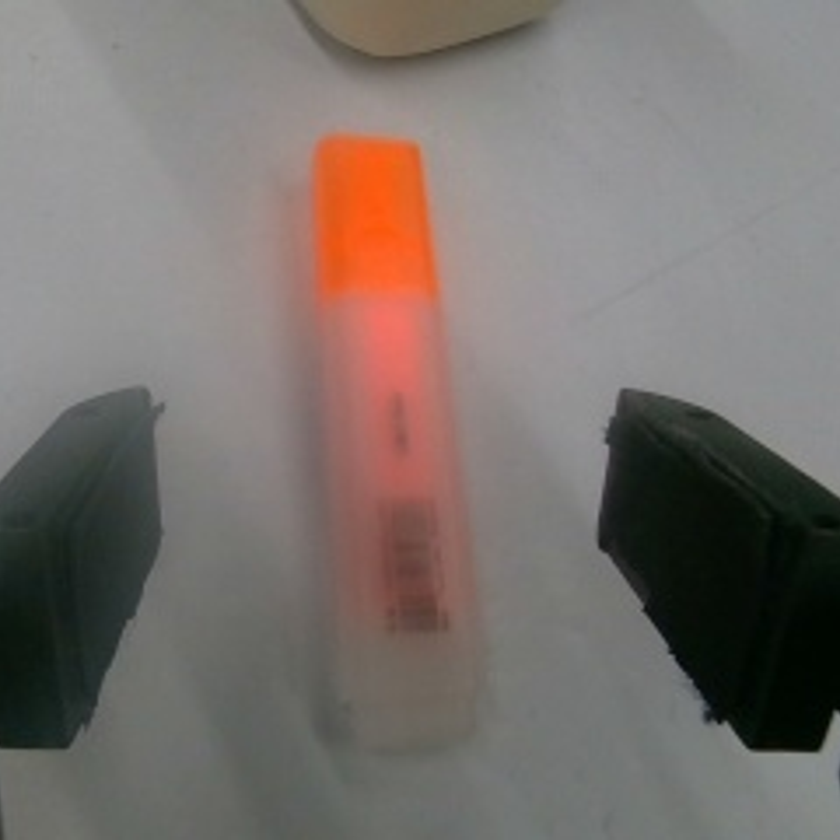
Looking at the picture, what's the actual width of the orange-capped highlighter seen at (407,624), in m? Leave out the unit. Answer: 0.022
